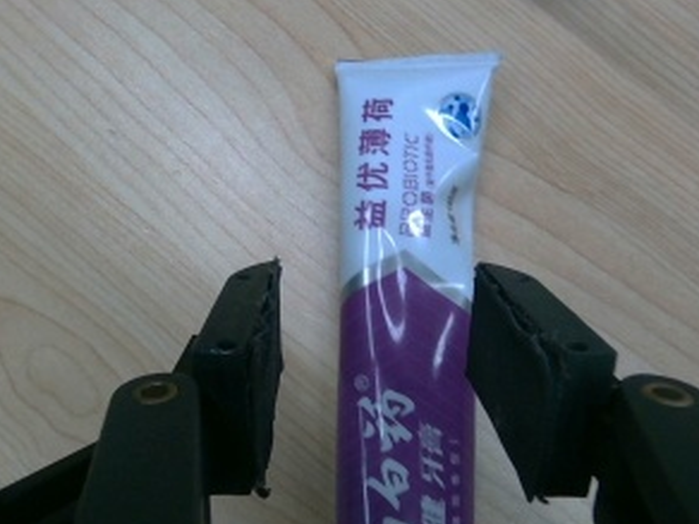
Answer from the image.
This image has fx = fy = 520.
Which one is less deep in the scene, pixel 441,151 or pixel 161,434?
pixel 161,434
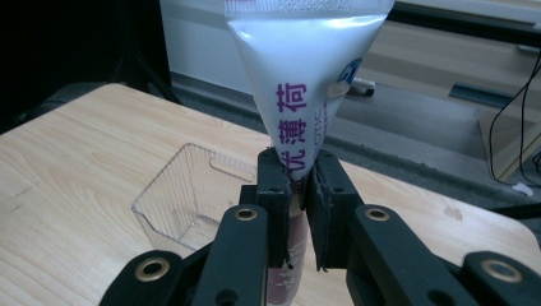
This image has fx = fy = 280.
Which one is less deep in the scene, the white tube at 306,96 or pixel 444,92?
white tube at 306,96
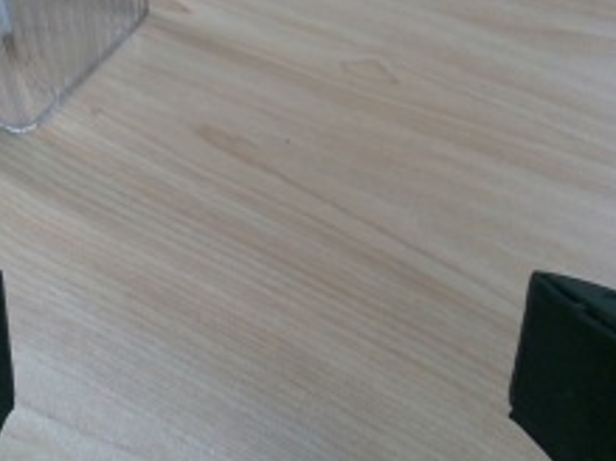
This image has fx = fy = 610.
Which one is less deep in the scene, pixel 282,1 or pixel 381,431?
pixel 381,431
